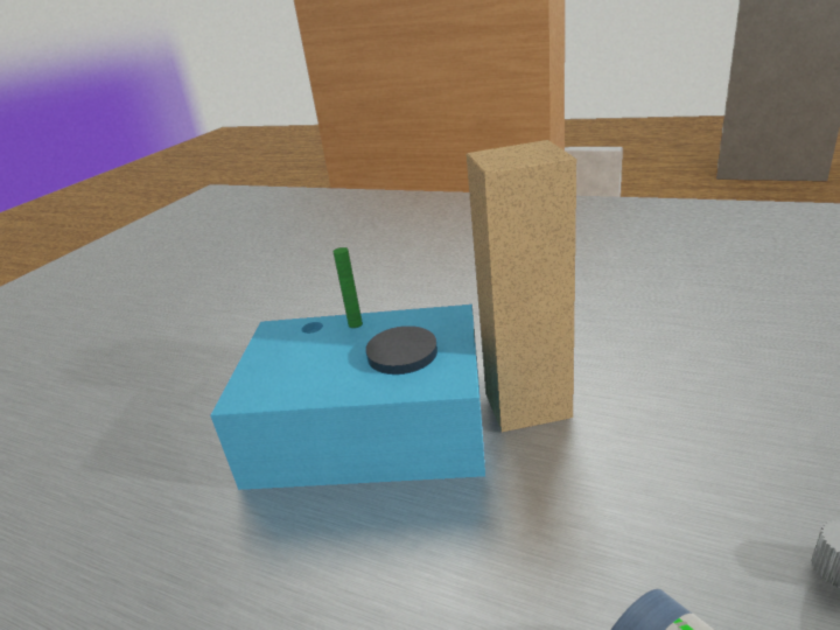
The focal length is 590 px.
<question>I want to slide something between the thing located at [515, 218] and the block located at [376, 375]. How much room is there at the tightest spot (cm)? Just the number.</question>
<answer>0.4</answer>
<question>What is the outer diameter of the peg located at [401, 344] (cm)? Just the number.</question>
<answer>4.8</answer>
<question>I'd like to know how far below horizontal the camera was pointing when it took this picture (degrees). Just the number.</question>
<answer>30</answer>
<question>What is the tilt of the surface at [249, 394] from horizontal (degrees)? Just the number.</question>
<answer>0</answer>
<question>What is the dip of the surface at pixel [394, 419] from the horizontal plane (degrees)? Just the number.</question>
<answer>90</answer>
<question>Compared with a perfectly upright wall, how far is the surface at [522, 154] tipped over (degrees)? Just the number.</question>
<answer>90</answer>
